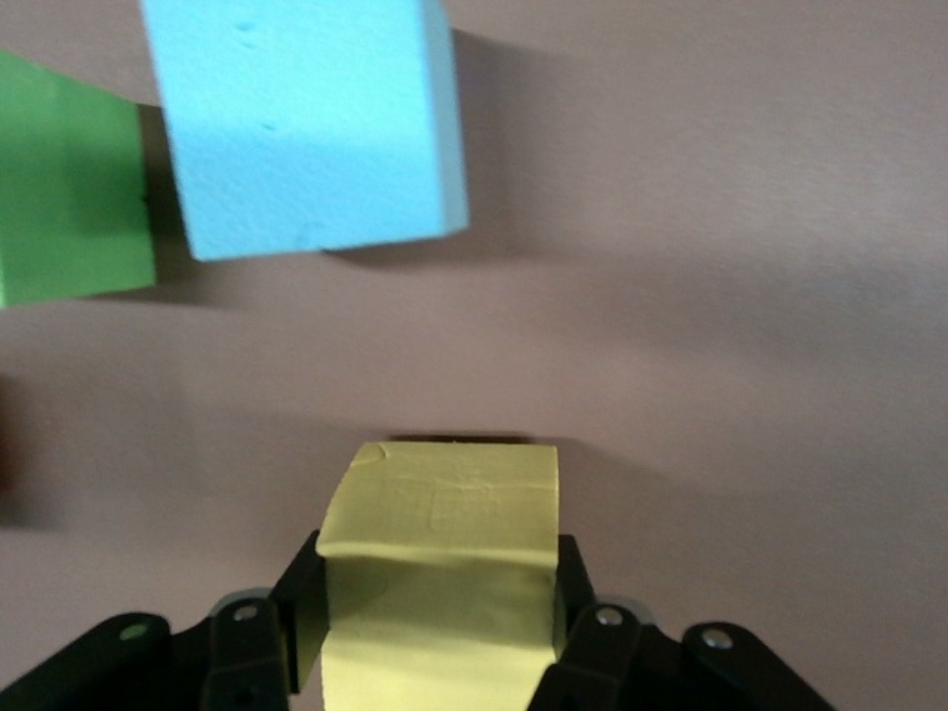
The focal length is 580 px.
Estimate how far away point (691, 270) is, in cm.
18.1
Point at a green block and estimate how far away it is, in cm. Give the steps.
Location: (74, 214)
Edges: (77, 82), (77, 295)
Span in the image = 295 - 82 = 213 px
Actual span ≈ 5.9 cm
Depth = focal length × actual span / span in the image = 580 × 5.9 / 213 = 16.1 cm
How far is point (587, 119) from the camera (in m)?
0.173
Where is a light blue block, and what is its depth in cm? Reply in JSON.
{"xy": [314, 122], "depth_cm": 12.1}
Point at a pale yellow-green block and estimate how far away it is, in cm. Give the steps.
Location: (439, 533)
Edges: (328, 576), (554, 576)
Span in the image = 554 - 328 = 226 px
Actual span ≈ 5.6 cm
Depth = focal length × actual span / span in the image = 580 × 5.6 / 226 = 14.4 cm
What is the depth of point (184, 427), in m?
0.211
